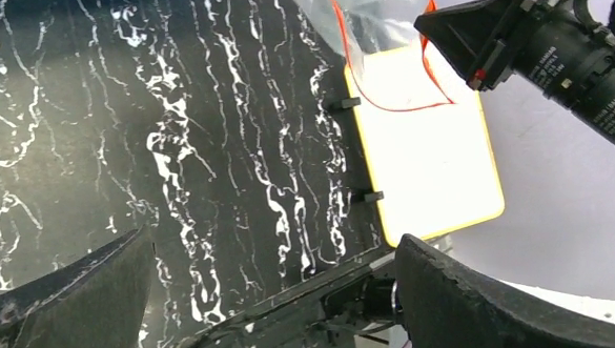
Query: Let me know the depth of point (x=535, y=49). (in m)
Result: Roughly 0.348 m from the viewpoint.
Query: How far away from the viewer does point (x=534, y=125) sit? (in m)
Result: Looks like 0.762 m.
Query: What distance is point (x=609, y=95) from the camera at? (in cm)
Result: Close to 33.0 cm.
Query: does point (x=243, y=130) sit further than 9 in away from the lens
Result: Yes
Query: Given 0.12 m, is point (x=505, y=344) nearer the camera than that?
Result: Yes
